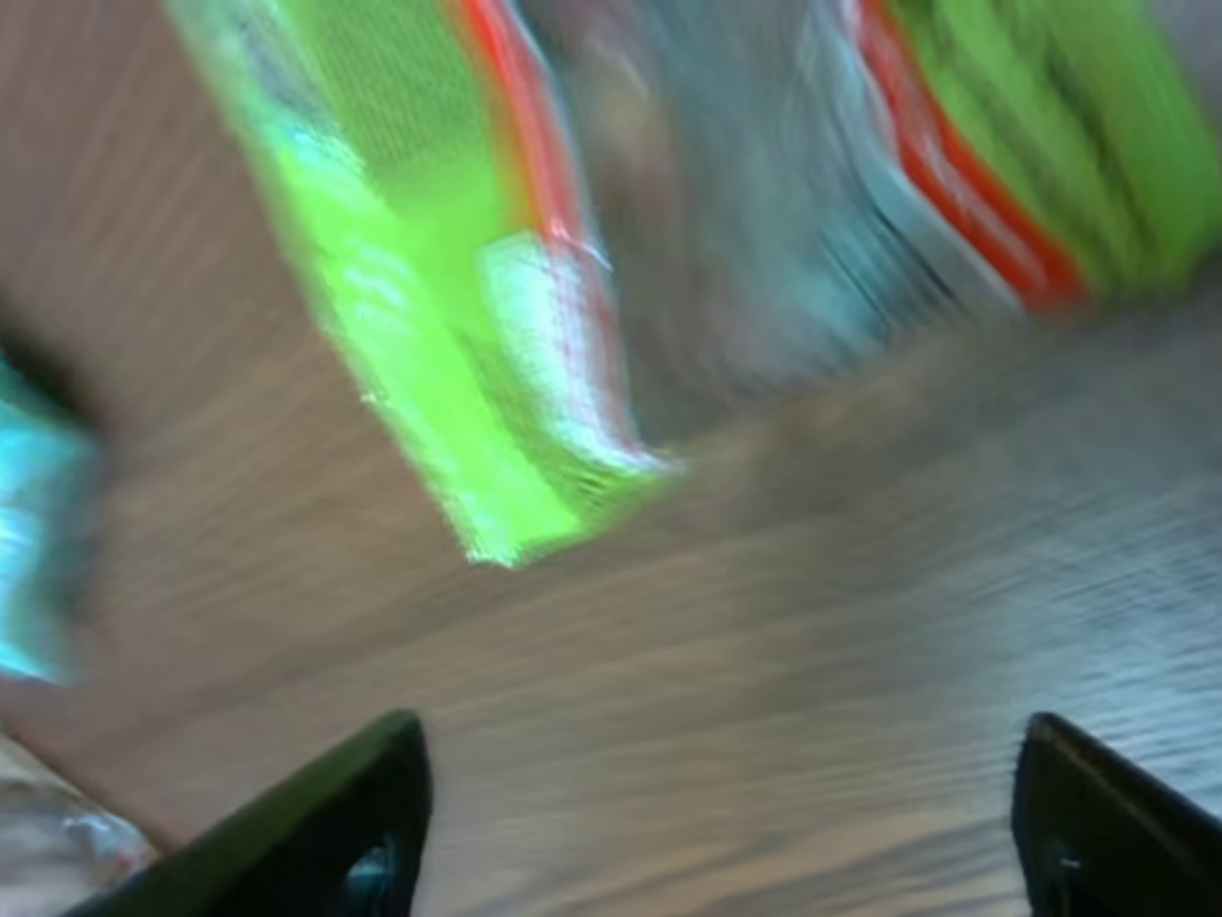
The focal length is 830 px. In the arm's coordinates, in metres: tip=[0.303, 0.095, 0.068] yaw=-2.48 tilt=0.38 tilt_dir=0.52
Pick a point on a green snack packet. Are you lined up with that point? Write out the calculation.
Green snack packet: at (551, 334)
Going straight down, the gripper lands at: (864, 500)
Error right in the picture ≈ -0.068 m
Error up in the picture ≈ 0.027 m
Picture right, in the arm's axes = (cos(yaw), sin(yaw)) = (cos(-2.48), sin(-2.48)) = (-0.789, -0.614)
Picture up, in the arm's axes = (-sin(yaw), cos(yaw)) = (0.614, -0.789)
Move = error right × picture right + error up × picture up = -0.068 × (-0.789, -0.614) + 0.027 × (0.614, -0.789) = (0.070, 0.020) m
Target = tip + move = (0.303, 0.095) + (0.070, 0.020) = (0.373, 0.115) m
Distance to move = √(0.070² + 0.020²) = 0.073 m
Lined up (within 0.02 m)? 0.073 ≥ 0.02, so no
